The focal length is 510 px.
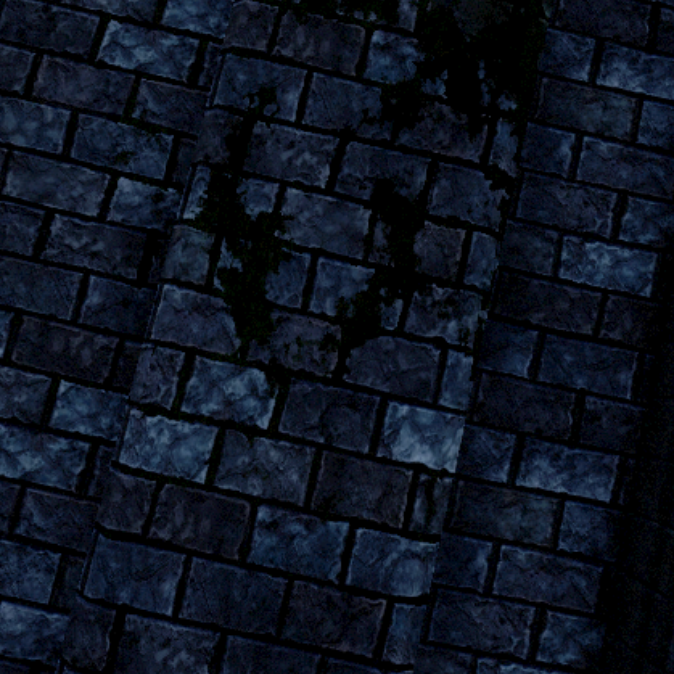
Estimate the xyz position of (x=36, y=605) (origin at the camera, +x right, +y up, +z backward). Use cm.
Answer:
(-100, -90, -175)

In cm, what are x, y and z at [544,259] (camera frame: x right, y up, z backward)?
(75, 28, -184)

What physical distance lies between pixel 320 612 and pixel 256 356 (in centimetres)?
75

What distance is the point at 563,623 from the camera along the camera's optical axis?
67.5 inches

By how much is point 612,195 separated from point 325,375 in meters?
1.26

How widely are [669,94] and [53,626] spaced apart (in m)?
2.89

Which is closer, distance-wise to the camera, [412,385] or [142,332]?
[412,385]

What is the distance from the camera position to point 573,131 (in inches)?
74.0

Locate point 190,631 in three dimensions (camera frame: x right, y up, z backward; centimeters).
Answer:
(-41, -83, -146)

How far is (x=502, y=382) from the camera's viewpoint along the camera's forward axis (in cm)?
180

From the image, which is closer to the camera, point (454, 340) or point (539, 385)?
point (454, 340)

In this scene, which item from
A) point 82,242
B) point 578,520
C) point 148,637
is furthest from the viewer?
point 82,242

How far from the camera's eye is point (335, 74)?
161 cm

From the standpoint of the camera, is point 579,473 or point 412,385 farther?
point 579,473

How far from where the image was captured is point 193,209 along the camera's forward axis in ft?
5.16

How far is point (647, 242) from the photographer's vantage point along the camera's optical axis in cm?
184

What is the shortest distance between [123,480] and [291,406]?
1.72 ft

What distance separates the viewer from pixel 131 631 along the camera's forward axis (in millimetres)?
1459

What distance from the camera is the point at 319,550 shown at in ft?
4.83

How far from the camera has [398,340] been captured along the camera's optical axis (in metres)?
1.53

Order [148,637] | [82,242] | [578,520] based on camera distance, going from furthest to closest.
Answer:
[82,242]
[578,520]
[148,637]

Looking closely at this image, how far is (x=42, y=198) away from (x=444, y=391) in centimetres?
156

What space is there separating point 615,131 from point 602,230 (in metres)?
0.38
